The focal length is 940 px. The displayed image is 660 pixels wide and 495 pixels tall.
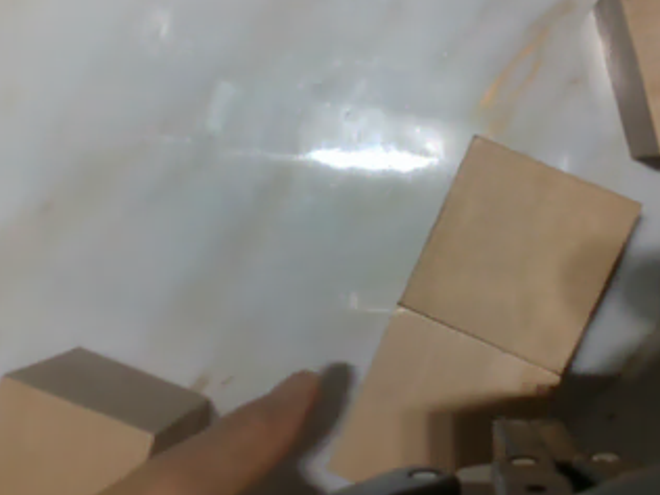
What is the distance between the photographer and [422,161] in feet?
1.187

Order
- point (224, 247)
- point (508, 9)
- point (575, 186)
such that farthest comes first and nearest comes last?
point (224, 247) > point (508, 9) > point (575, 186)

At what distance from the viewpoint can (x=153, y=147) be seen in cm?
37.9

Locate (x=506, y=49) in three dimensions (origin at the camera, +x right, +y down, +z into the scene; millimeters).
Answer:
(67, -75, 355)

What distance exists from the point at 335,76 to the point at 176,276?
4.00 inches

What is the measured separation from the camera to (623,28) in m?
0.300

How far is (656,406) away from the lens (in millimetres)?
352

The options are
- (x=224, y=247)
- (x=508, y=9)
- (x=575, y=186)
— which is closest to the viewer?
(x=575, y=186)

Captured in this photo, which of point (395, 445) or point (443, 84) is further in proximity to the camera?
point (443, 84)

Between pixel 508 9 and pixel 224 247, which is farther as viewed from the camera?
pixel 224 247

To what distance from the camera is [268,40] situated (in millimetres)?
369

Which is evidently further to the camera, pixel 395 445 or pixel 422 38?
pixel 422 38

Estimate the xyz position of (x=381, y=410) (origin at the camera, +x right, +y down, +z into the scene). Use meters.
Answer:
(0.017, 0.053, 0.310)

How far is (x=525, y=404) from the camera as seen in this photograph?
302mm

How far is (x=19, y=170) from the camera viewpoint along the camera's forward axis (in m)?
0.388

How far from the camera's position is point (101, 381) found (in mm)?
357

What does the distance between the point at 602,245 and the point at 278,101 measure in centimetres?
14.2

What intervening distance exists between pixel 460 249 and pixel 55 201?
175mm

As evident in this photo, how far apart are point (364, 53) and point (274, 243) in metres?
0.082

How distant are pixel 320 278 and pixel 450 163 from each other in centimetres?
6.8

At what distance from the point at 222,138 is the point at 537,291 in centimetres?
14.4

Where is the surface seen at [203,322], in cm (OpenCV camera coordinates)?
(-5.0, 3.0, 37.9)

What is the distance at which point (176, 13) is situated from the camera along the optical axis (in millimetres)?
375
